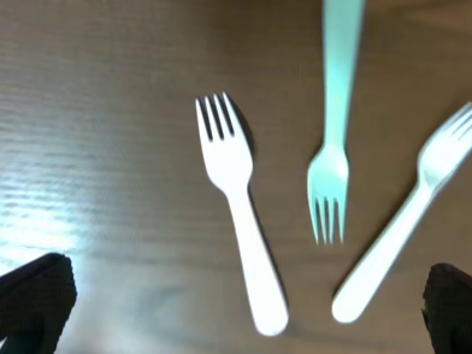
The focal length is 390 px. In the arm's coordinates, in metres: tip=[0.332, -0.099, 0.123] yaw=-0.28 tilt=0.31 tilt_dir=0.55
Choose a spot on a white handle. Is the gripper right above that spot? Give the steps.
White handle: at (365, 278)
Where the gripper would land: (197, 161)
Offset right in the image ≈ 0.109 m
Offset up in the image ≈ -0.084 m
Image right, in the arm's axes = (cos(yaw), sin(yaw)) = (cos(-0.28), sin(-0.28)) = (0.961, -0.276)
Image up, in the arm's axes = (-sin(yaw), cos(yaw)) = (0.276, 0.961)
Move = offset right × image right + offset up × image up = 0.109 × (0.961, -0.276) + (-0.084) × (0.276, 0.961) = (0.082, -0.111) m
Target = tip + move = (0.332, -0.099) + (0.082, -0.111) = (0.414, -0.210) m
Length of the move = √(0.082² + (-0.111)²) = 0.138 m
Lined up (within 0.02 m)? 0.138 ≥ 0.02, so no
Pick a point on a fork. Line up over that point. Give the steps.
Fork: at (456, 136)
Where the gripper would land: (197, 161)
Offset right in the image ≈ 0.162 m
Offset up in the image ≈ 0.011 m
Image right, in the arm's axes = (cos(yaw), sin(yaw)) = (cos(-0.28), sin(-0.28)) = (0.961, -0.276)
Image up, in the arm's axes = (-sin(yaw), cos(yaw)) = (0.276, 0.961)
Move = offset right × image right + offset up × image up = 0.162 × (0.961, -0.276) + 0.011 × (0.276, 0.961) = (0.159, -0.034) m
Target = tip + move = (0.332, -0.099) + (0.159, -0.034) = (0.491, -0.133) m
Length of the move = √(0.159² + (-0.034)²) = 0.163 m
Lined up before moving (within 0.02 m)? 0.163 ≥ 0.02, so no
